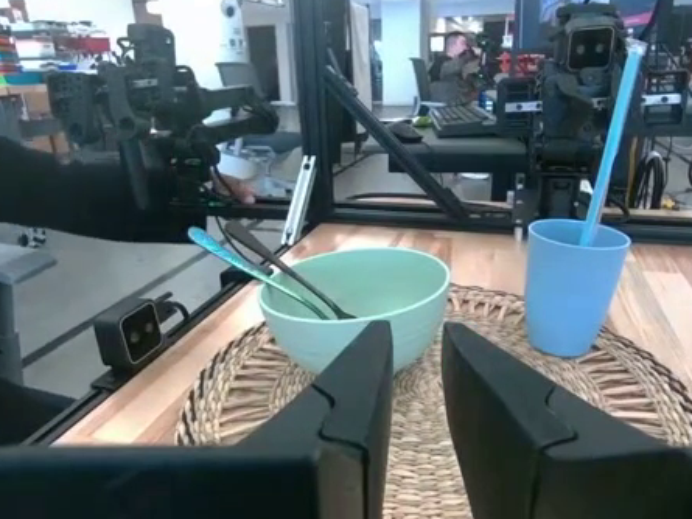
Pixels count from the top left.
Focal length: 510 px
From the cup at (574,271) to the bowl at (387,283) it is 15.7 cm.
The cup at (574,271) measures 6.8 cm across.
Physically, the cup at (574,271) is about 11.9 cm in length.
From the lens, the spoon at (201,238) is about 41.1 cm away.
